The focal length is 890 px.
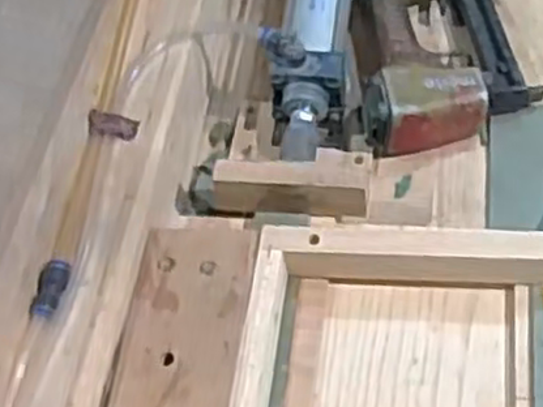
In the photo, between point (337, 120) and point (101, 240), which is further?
point (337, 120)

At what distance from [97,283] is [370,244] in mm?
190

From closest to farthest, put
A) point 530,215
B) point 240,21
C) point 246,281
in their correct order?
1. point 246,281
2. point 530,215
3. point 240,21

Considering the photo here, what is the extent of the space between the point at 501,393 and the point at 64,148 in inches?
14.11

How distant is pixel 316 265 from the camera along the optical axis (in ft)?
2.27

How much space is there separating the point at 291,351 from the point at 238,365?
2.25 inches

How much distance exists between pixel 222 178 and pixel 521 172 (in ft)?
0.83

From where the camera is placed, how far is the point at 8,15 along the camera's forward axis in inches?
26.80

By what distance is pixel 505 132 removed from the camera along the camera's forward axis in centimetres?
76.3

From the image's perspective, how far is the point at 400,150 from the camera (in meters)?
0.74

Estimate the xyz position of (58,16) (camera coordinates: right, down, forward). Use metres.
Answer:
(-0.152, -0.137, 0.676)

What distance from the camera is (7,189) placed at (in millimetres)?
605

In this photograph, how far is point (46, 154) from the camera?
64.5cm

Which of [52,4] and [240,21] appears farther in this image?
[240,21]

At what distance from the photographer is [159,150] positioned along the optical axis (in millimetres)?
699

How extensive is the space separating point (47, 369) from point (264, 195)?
0.20m

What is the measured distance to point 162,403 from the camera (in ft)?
2.01

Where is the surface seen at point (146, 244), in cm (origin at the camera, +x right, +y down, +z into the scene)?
(-8.6, 2.8, 66.6)

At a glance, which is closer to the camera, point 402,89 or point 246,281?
point 246,281

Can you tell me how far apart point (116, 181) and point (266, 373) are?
17.9cm

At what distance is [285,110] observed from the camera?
74.6 centimetres

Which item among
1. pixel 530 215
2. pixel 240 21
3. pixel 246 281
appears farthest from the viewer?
pixel 240 21

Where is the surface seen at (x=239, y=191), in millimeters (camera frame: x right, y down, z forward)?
(-23, -10, 703)
